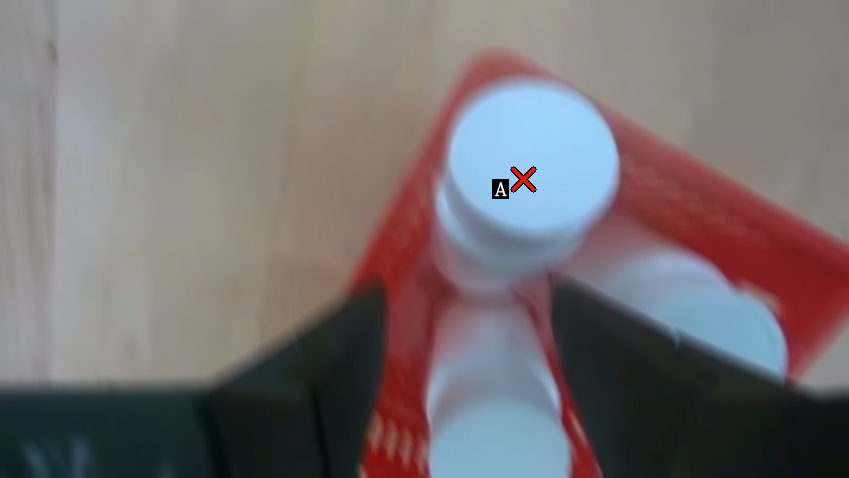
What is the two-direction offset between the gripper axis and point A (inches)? right: 0.3 and up: 1.5
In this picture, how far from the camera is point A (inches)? 3.3
